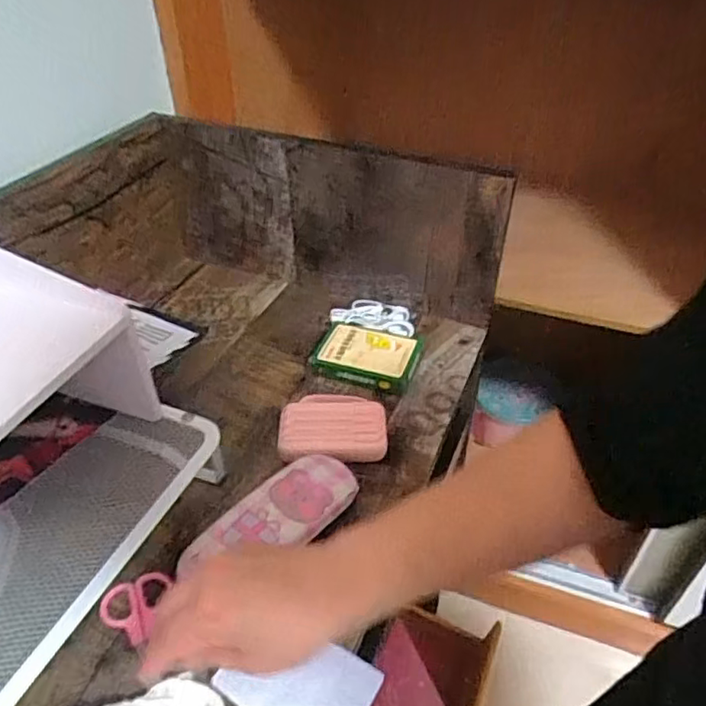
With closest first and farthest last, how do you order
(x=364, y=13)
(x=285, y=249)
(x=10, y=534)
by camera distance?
(x=10, y=534) < (x=285, y=249) < (x=364, y=13)

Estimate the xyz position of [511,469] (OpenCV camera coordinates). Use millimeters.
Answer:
(100, 73, 367)

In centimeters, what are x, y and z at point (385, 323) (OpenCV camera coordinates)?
(4.0, -3.5, 71.4)

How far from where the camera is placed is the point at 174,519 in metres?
0.510

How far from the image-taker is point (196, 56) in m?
0.987

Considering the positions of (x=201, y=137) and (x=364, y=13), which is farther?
(x=364, y=13)

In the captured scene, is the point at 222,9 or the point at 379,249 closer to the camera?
the point at 379,249

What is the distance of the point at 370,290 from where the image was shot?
2.466ft

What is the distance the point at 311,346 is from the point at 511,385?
83.9 cm

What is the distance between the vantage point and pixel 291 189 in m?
0.713

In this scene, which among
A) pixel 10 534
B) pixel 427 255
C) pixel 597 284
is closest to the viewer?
pixel 10 534

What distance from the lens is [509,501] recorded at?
0.356 metres

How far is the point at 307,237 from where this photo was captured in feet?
2.451

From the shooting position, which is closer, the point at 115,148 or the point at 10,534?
the point at 10,534

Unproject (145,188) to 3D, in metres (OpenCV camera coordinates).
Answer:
(-0.247, -0.196, 0.733)

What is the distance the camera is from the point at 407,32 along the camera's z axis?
92.8 centimetres

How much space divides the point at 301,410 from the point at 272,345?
0.143 m

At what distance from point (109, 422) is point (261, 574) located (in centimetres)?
25.1

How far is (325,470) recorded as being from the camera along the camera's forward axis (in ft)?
1.648

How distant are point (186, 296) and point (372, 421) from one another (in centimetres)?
34.6

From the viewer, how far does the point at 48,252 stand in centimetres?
63.5

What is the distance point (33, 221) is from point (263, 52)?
540 mm

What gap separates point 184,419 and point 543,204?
2.890ft
